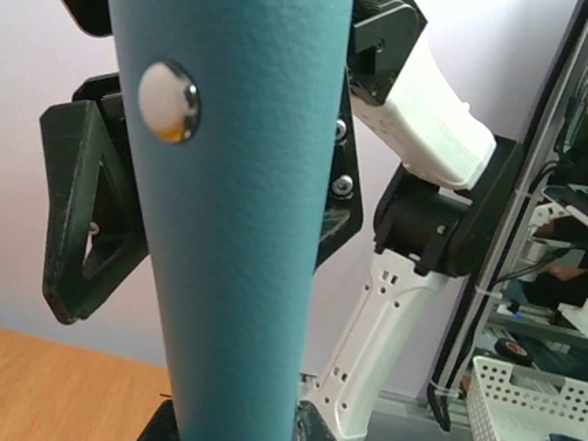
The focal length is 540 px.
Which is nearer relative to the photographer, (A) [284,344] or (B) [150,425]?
(A) [284,344]

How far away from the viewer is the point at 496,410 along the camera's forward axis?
2.940ft

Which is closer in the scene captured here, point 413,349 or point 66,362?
point 66,362

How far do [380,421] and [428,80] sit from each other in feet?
1.955

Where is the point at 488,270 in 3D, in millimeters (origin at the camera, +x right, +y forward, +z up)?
(278, 806, -73)

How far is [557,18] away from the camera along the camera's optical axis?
0.721 m

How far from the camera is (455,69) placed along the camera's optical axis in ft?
2.404

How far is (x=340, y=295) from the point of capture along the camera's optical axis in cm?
84.0

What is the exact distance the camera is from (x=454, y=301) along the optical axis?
0.844 meters

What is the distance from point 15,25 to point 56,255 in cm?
67.6

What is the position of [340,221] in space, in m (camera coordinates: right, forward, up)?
(0.016, 0.192, 0.000)

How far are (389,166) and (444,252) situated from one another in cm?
29.5

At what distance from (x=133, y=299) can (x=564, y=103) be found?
65.7cm

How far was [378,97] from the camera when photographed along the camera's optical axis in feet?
1.077

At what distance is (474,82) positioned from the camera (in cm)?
73.9

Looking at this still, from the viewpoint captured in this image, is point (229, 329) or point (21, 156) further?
point (21, 156)

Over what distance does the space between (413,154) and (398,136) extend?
3.6cm

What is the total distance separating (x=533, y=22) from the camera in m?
0.721

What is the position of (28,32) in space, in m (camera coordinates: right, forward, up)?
(-0.356, 0.689, 0.253)

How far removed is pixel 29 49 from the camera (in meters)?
0.697

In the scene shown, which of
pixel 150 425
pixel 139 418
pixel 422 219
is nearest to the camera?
pixel 150 425

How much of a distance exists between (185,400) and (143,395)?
2.395 ft

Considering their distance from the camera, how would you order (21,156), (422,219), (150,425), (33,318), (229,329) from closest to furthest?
(229,329)
(150,425)
(422,219)
(21,156)
(33,318)
